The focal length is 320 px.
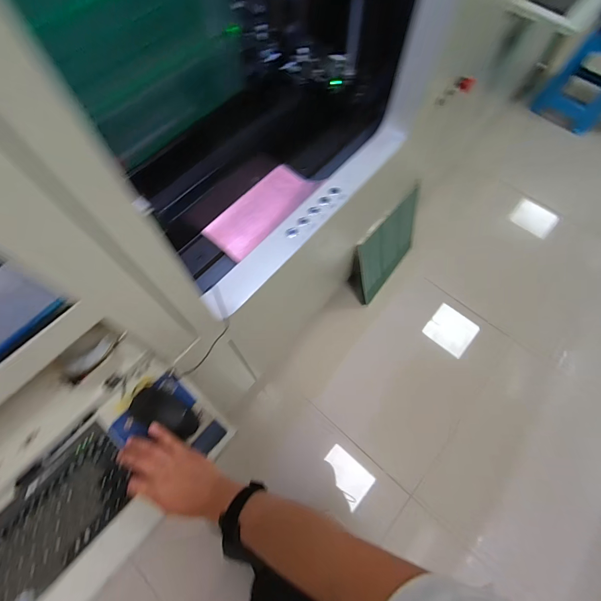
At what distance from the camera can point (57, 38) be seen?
0.488 meters

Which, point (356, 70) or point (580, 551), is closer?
point (356, 70)

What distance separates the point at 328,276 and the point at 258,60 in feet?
3.341

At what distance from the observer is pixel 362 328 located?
5.286 feet

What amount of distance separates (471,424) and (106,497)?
1.299 m

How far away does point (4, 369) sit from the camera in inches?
12.40

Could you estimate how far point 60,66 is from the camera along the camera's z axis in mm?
511

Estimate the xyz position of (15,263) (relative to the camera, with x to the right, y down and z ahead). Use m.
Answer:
(-0.244, -0.032, 0.274)

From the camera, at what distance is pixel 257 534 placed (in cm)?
38.5

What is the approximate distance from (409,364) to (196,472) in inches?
50.36

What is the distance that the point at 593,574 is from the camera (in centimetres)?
117.4

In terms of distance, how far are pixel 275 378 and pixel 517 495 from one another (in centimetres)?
119.8

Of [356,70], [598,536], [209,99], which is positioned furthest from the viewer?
[598,536]

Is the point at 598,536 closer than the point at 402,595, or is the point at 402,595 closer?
the point at 402,595

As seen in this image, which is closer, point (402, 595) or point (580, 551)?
point (402, 595)

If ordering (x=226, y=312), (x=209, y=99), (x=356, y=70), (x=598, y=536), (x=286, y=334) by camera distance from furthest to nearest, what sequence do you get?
(x=286, y=334), (x=598, y=536), (x=356, y=70), (x=209, y=99), (x=226, y=312)

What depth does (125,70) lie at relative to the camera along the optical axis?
1.929ft

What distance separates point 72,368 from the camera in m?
0.486

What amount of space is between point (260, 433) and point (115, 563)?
4.117 feet

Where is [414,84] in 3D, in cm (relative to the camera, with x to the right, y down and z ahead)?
(26.7, -50.4, 75.0)

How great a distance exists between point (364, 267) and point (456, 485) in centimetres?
91.2

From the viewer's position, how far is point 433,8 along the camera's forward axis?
0.642 meters

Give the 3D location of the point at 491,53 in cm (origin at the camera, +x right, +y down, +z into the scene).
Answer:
(64.8, -83.8, 108.7)
